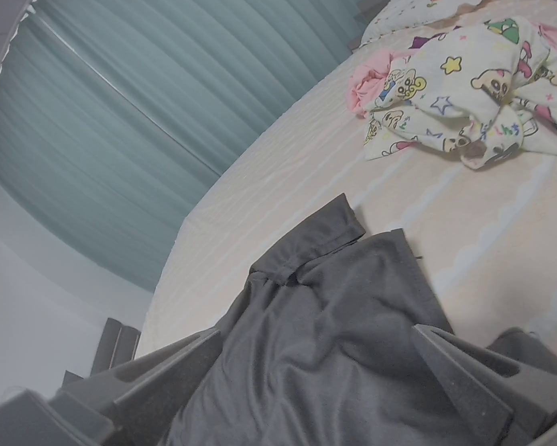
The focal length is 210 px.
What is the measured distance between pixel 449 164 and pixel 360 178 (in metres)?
0.124

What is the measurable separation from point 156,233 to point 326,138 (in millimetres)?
1861

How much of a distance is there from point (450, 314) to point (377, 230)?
4.50 inches

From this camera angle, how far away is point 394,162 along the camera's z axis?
24.6cm

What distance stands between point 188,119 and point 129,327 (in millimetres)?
2024

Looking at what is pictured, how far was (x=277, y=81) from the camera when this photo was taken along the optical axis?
4.184 feet

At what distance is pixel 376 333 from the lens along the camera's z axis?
0.437ft

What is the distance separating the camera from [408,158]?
0.230 metres

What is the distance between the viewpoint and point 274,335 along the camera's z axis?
22.0 cm

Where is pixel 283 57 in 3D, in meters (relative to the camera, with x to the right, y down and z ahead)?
(0.001, -1.112, 1.187)

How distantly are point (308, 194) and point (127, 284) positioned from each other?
8.288 feet

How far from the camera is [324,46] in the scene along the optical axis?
1.164 meters

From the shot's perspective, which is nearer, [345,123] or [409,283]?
[409,283]

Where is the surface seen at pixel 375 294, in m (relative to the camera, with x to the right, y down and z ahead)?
(0.077, 0.058, 0.150)

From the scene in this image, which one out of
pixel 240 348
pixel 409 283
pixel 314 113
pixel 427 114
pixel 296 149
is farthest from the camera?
pixel 314 113

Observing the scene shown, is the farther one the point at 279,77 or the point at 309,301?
the point at 279,77

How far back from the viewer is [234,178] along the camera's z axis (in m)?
0.913

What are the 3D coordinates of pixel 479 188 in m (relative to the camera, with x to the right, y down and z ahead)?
(0.187, -0.034, 0.139)

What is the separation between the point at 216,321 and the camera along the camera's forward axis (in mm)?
344

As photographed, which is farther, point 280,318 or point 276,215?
point 276,215

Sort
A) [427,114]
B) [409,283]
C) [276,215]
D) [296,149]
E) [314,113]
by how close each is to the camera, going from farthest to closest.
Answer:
[314,113] > [296,149] > [276,215] > [427,114] > [409,283]

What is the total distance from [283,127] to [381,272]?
0.831 metres

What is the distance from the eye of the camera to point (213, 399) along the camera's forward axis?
0.740 ft
